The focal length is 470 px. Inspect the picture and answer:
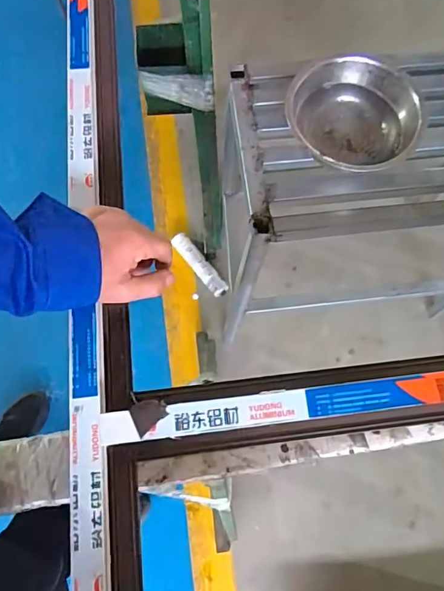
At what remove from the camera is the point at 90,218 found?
469 millimetres

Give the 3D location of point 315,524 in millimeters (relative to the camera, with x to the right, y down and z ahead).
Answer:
(238, 574, 1208)

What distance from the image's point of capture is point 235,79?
2.469ft

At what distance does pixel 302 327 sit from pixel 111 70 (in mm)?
868

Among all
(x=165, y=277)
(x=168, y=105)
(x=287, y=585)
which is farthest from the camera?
(x=287, y=585)

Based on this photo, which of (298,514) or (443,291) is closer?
(443,291)

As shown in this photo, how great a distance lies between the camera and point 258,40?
1.694m

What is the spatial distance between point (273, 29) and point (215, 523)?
1.607m

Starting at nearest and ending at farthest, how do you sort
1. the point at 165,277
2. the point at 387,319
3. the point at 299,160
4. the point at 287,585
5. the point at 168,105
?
the point at 165,277 → the point at 299,160 → the point at 168,105 → the point at 287,585 → the point at 387,319

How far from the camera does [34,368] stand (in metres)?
1.307

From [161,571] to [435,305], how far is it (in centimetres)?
99.1

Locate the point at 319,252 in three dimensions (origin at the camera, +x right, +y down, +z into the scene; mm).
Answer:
(290, -130, 1375)

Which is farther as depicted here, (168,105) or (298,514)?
(298,514)

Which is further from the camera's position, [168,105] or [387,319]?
[387,319]

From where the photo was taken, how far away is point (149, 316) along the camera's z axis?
136.4cm

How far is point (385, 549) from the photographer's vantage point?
1.190m

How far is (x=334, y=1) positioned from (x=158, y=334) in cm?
127.6

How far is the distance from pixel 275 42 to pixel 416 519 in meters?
1.627

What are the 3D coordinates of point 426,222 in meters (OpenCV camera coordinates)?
(0.311, -0.113, 0.697)

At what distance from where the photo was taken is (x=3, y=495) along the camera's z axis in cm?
48.8

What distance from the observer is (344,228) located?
0.690 meters

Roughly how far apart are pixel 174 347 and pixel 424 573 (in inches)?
32.81

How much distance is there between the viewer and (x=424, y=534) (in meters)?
1.202
